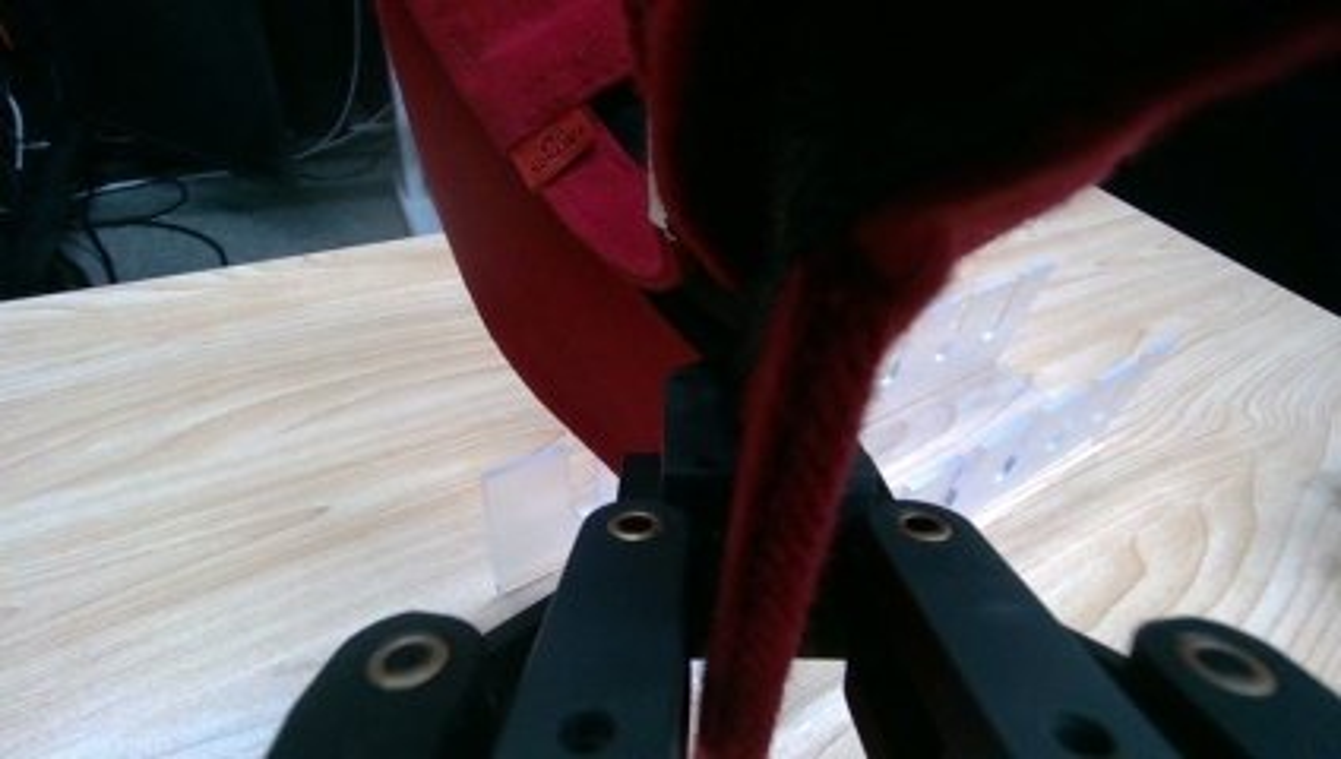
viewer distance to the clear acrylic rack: 13.3 inches
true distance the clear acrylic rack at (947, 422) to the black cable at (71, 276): 60.4 inches
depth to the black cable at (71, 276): 48.4 inches
